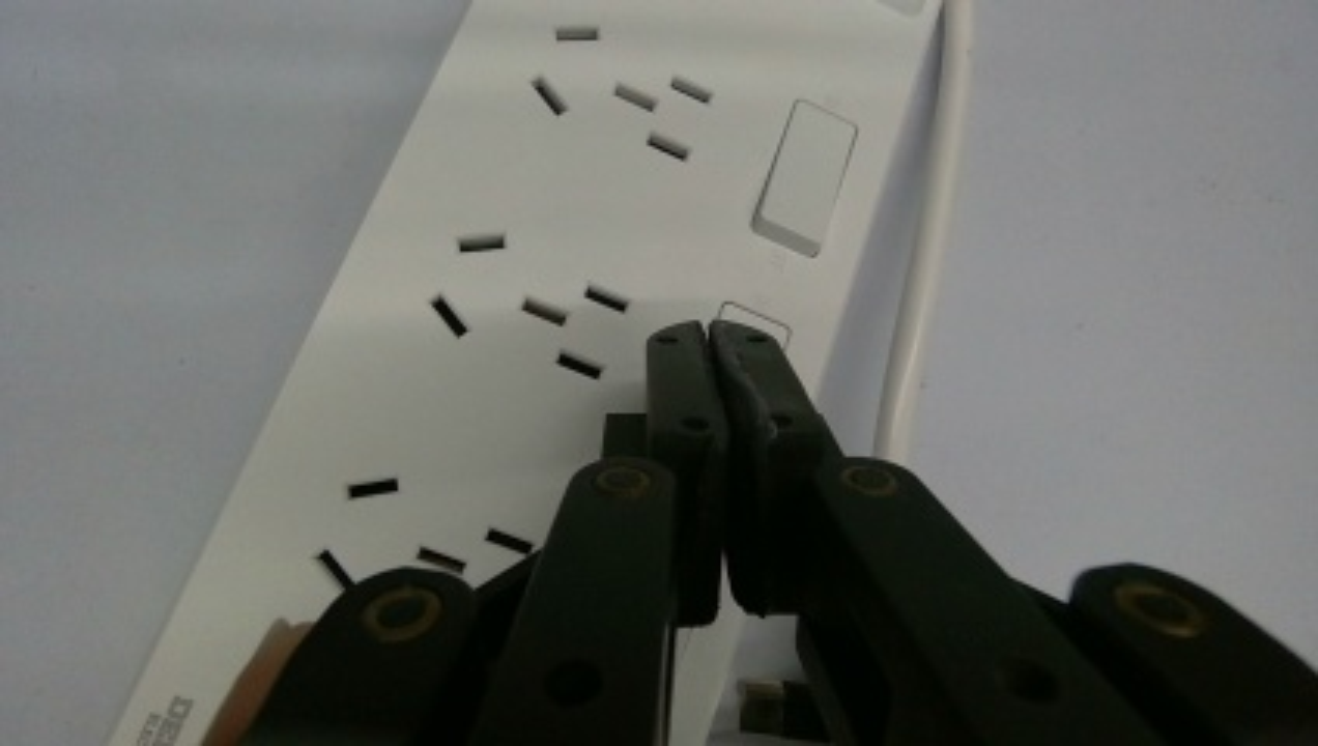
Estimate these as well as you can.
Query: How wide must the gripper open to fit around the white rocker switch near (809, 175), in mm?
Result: Around 14 millimeters.
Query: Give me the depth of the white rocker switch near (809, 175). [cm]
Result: Around 13 centimeters.
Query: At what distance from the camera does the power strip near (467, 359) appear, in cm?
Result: Around 11 centimeters.
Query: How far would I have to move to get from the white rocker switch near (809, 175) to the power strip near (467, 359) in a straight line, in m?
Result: Around 0.07 meters.
